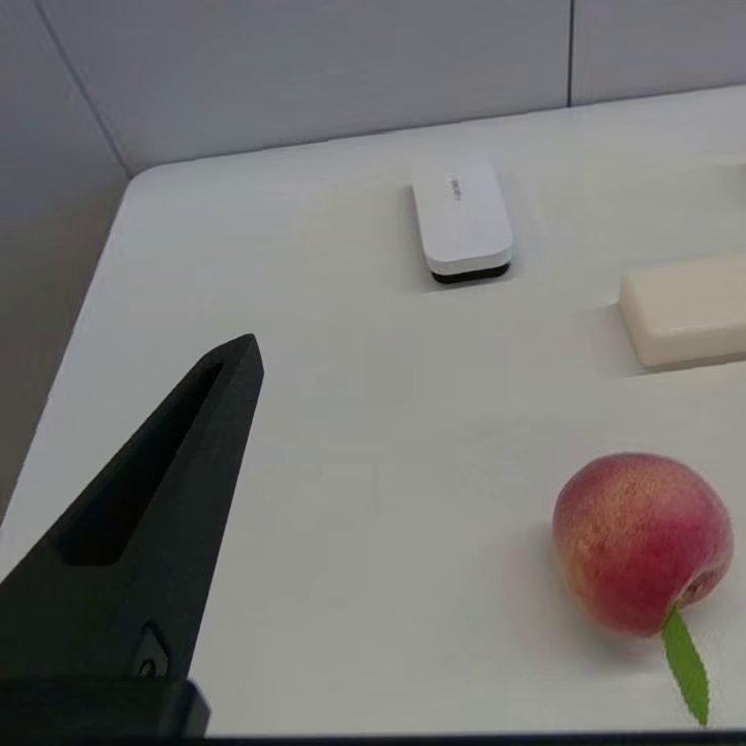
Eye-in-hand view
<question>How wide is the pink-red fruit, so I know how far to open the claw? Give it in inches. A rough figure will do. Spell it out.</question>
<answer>three inches</answer>
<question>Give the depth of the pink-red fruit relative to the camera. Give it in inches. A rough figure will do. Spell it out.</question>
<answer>ten inches</answer>
